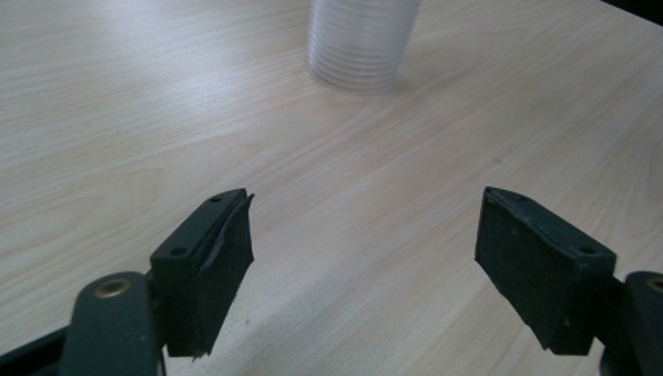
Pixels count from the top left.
camera distance: the point at (469, 162) less than the point at (355, 238)? True or false?
=> false
If I drew a straight line from the point at (157, 220) to the point at (355, 238), how long would it be? Reply in plain English.
=> Roughly 9.5 cm in a straight line.
In this picture, how far from the camera is the point at (394, 268)? Reply in plain English.
=> Roughly 15.9 cm.
